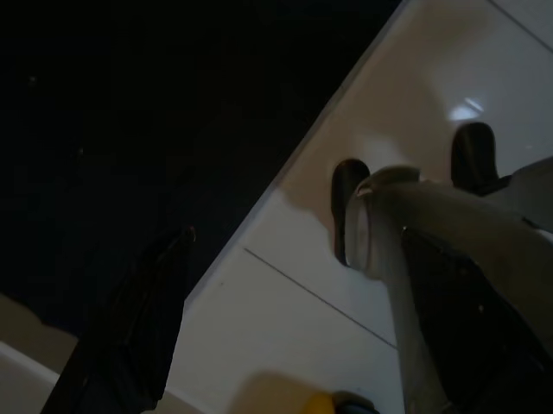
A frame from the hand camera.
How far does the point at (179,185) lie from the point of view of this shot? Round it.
About 56 cm
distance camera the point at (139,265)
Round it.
About 8 cm
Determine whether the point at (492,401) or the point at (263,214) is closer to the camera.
The point at (492,401)
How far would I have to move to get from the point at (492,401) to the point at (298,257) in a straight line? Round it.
About 56 cm
